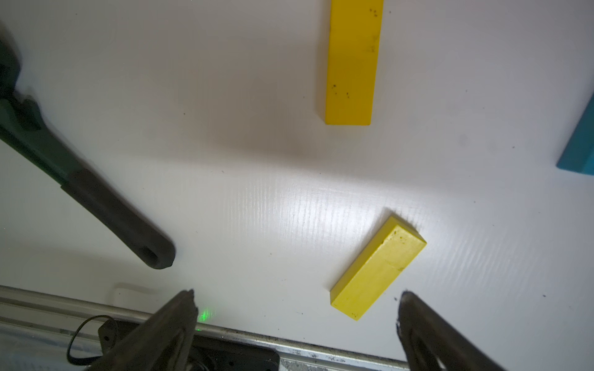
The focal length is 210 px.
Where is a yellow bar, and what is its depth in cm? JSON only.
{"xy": [397, 244], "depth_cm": 15.7}
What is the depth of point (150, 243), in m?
0.181
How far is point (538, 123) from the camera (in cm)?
13.8
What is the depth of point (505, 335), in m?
0.187
